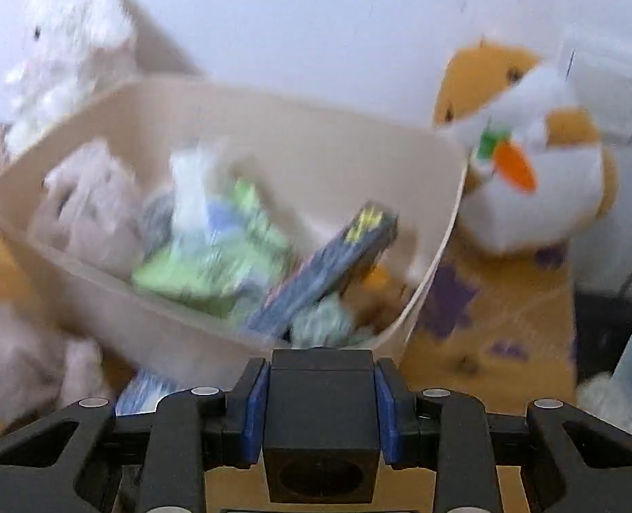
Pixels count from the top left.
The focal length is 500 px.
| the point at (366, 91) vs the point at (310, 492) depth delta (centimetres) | 34.3 |
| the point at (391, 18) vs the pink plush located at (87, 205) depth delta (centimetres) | 11.6 |
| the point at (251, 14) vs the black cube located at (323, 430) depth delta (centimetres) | 32.0 |
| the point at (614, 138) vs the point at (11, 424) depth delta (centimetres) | 14.8 |
